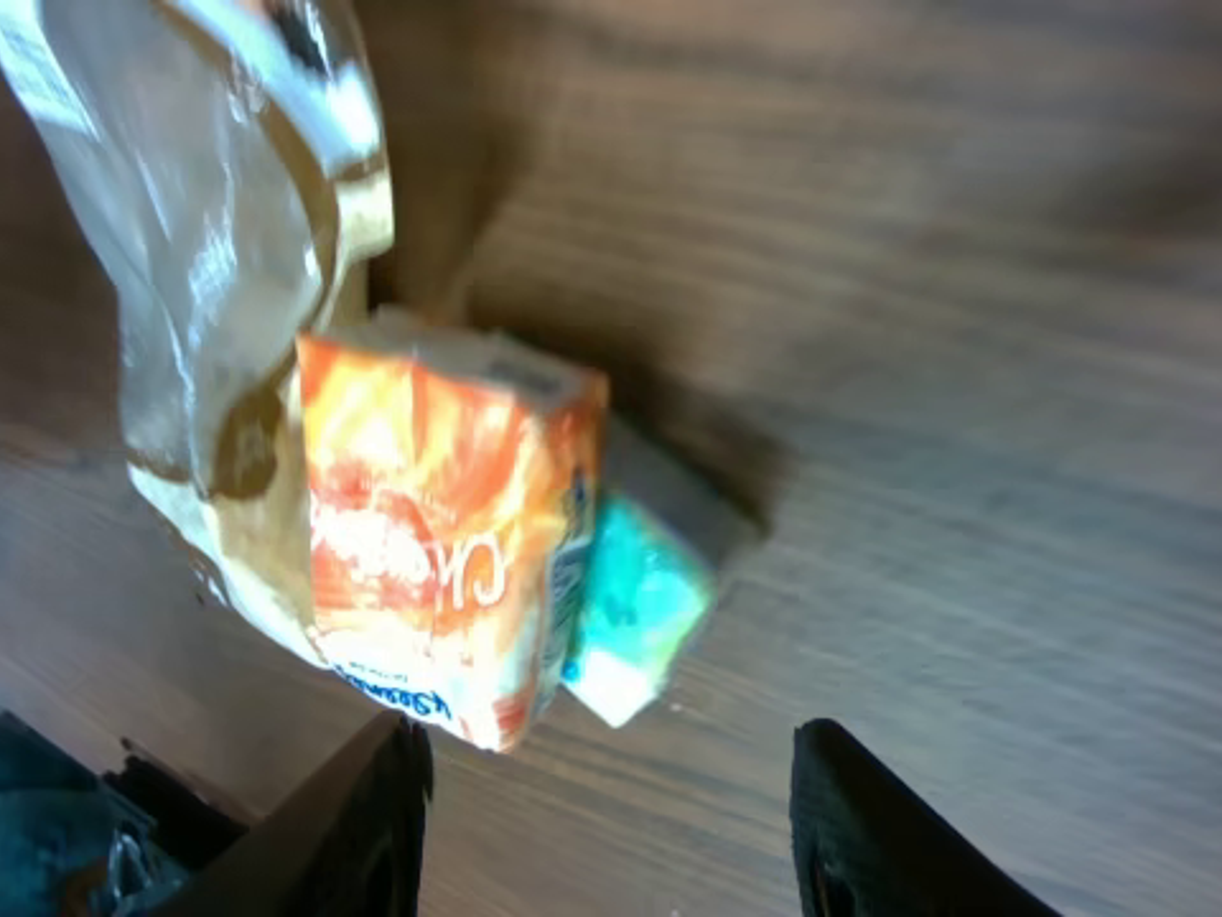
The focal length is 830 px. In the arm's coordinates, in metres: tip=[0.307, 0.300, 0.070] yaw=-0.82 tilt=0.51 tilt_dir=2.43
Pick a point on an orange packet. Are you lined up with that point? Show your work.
Orange packet: at (451, 421)
Going straight down, the gripper lands at: (837, 468)
Offset right in the picture ≈ -0.054 m
Offset up in the picture ≈ 0.016 m
Picture right, in the arm's axes = (cos(yaw), sin(yaw)) = (cos(-0.82), sin(-0.82)) = (0.682, -0.731)
Picture up, in the arm's axes = (-sin(yaw), cos(yaw)) = (0.731, 0.682)
Move = offset right × picture right + offset up × picture up = -0.054 × (0.682, -0.731) + 0.016 × (0.731, 0.682) = (-0.025, 0.050) m
Goal = tip + move = (0.307, 0.300) + (-0.025, 0.050) = (0.282, 0.350) m
Distance to move = √((-0.025)² + 0.050²) = 0.056 m
Lined up (within 0.02 m)? 0.056 ≥ 0.02, so no
